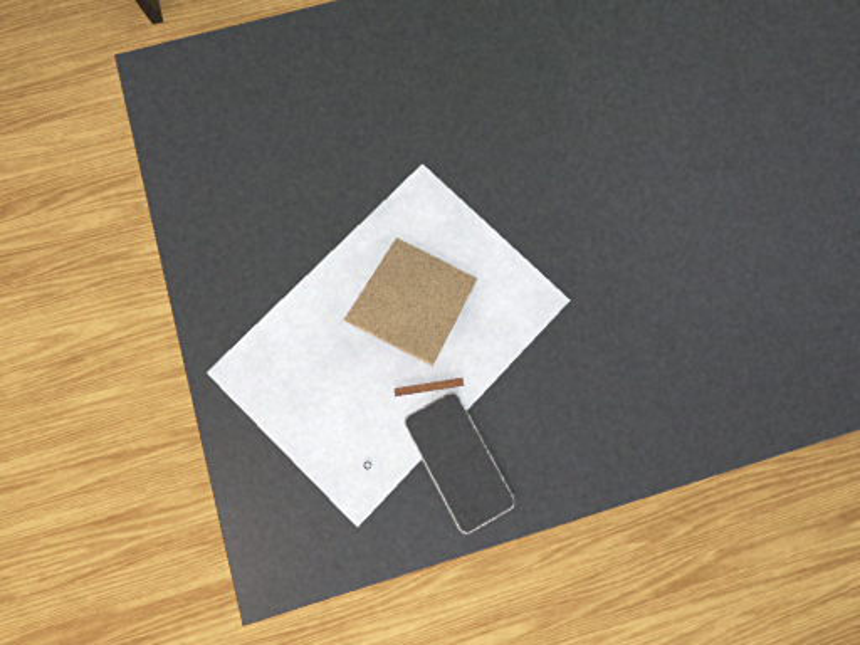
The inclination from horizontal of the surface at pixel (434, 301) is 19 degrees.
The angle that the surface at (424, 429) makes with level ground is 0 degrees.
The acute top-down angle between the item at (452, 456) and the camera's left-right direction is 62 degrees.
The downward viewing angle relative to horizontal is 82 degrees.
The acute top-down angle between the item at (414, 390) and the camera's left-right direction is 9 degrees.
